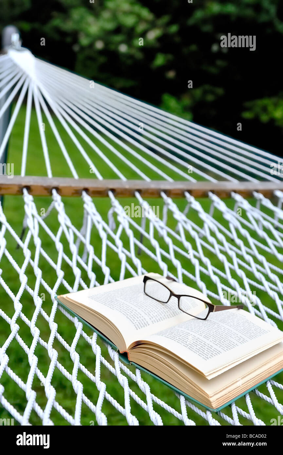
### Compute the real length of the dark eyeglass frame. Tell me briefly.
I make the dark eyeglass frame about 147 mm.

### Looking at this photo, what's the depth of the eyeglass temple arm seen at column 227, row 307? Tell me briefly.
881 mm from the camera.

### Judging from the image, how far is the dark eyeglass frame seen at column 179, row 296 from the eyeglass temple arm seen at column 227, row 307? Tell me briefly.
That's roughly 75 mm.

